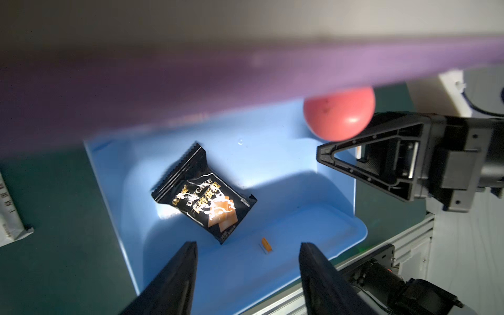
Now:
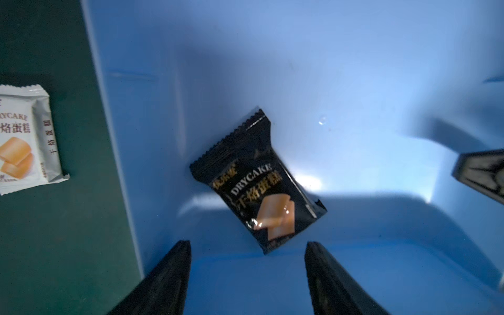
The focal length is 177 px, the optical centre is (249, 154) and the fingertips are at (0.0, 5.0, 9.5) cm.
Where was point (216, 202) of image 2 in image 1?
[176, 215]
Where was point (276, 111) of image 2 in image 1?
[208, 142]
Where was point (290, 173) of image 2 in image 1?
[225, 182]
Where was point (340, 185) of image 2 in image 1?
[261, 178]
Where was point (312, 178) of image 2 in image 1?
[242, 180]
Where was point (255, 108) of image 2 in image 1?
[193, 143]
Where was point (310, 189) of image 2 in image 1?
[242, 188]
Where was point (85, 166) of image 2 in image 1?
[47, 215]
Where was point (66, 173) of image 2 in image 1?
[28, 227]
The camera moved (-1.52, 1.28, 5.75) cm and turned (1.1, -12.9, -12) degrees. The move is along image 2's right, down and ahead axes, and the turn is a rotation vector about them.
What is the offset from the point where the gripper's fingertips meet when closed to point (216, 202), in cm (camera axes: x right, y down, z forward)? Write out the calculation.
Same point in image 1: (176, 215)
Lens distortion: small
Without the rotation = (176, 215) rotated by (-1.1, 12.9, 12) degrees = (208, 203)
Shift in x = 208 - 216 = -8 px, too small to triangulate
Depth: about 15.3 cm
Right of the camera: about -2.8 cm
Down from the camera: about 3.9 cm
From the fingertips = (right, down, depth) - fingertips = (-2.8, 3.9, 15.3) - (0.0, 5.0, 9.5) = (-2.8, -1.1, 5.8) cm
Between the fingers? no
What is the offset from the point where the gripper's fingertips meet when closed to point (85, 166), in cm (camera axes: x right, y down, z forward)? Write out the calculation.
Same point in image 1: (47, 215)
Lens distortion: small
Without the rotation = (47, 215) rotated by (-1.1, 12.9, 12) degrees = (114, 175)
Shift in x = 114 - 85 = 29 px
Pixels from centre = 114 - 249 = -135 px
Depth = (focal length * move right - pixels from centre * move ahead) / shift = (177 * (-1.52) - (-135) * 5.75) / 29 = (-269.04 - (-776.25)) / 29 = 507.21 / 29 = 17.5 cm
Right of the camera = (x - centre x) * depth / focal length = (85 - 249) * 17.5 / 177 = -16.2 cm
Down from the camera = (y - centre y) * depth / focal length = (166 - 154) * 17.5 / 177 = 1.2 cm
From the fingertips = (right, down, depth) - fingertips = (-16.2, 1.2, 17.5) - (0.0, 5.0, 9.5) = (-16.2, -3.8, 8.0) cm
Between the fingers? no
